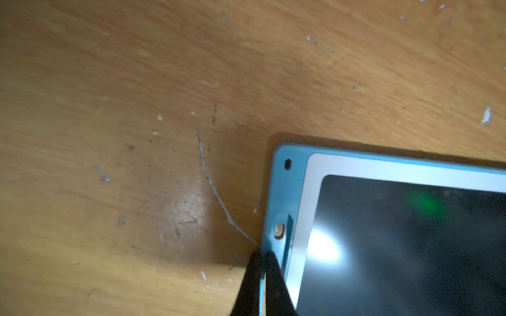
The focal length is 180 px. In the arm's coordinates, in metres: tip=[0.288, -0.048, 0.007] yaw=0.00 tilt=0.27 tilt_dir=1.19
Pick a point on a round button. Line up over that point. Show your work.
Round button: at (279, 231)
Going straight down, the gripper lands at: (258, 256)
Error right in the image ≈ 0.011 m
Error up in the image ≈ 0.016 m
Image right, in the arm's axes = (cos(yaw), sin(yaw)) = (cos(0.00), sin(0.00)) = (1.000, 0.000)
Image up, in the arm's axes = (-sin(yaw), cos(yaw)) = (0.000, 1.000)
Move = error right × image right + error up × image up = 0.011 × (1.000, 0.000) + 0.016 × (0.000, 1.000) = (0.011, 0.016) m
New position = tip + move = (0.288, -0.048) + (0.011, 0.016) = (0.299, -0.032) m
Distance to move = √(0.011² + 0.016²) = 0.019 m
Already lined up (within 0.02 m)? 0.019 < 0.02, so yes
